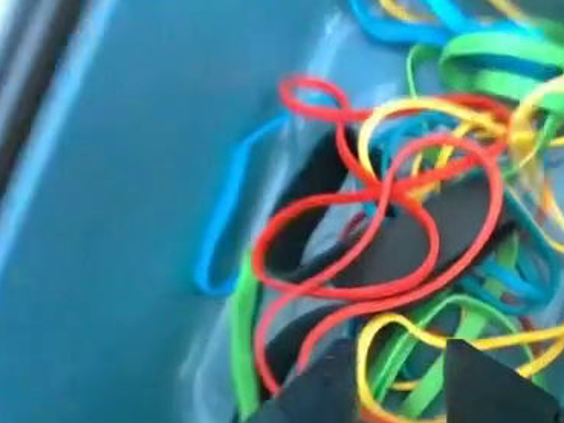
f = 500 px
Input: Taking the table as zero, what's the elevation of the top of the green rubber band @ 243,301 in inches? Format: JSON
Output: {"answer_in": 0.7}
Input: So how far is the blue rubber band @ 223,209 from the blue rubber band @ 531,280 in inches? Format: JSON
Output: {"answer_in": 4.0}
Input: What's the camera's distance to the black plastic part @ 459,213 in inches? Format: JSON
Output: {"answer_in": 5.6}
